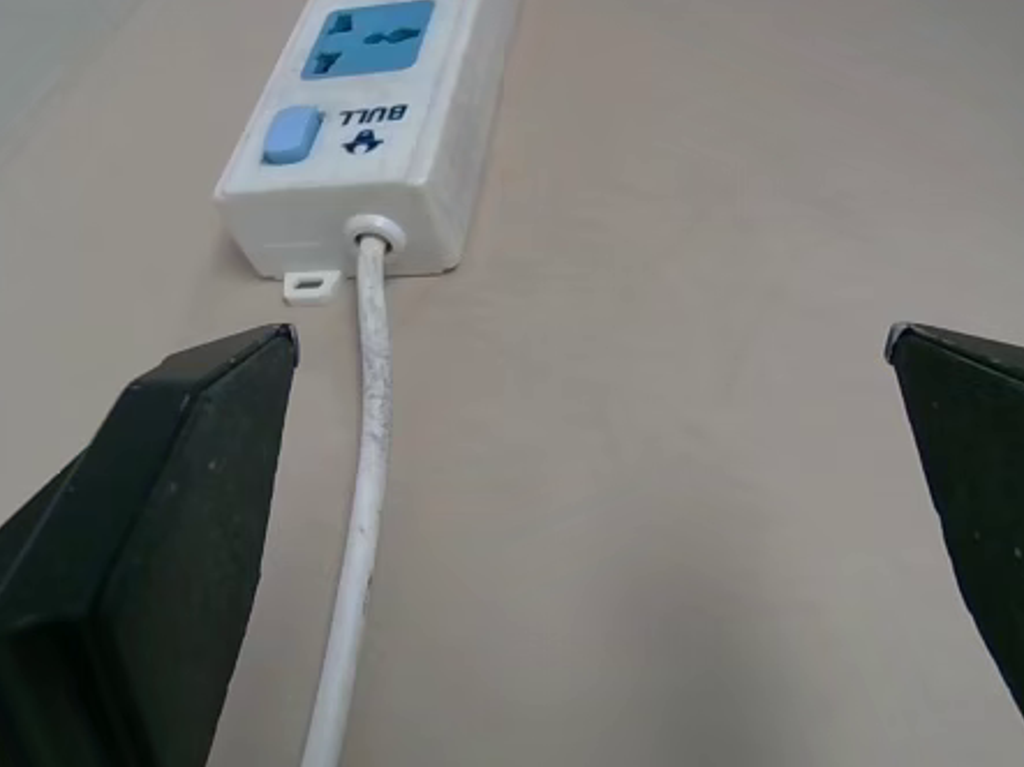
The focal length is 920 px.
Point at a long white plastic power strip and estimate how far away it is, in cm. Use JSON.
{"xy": [384, 58], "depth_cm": 24.3}
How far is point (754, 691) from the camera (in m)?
0.157
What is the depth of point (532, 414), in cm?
20.4
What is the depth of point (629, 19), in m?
0.290
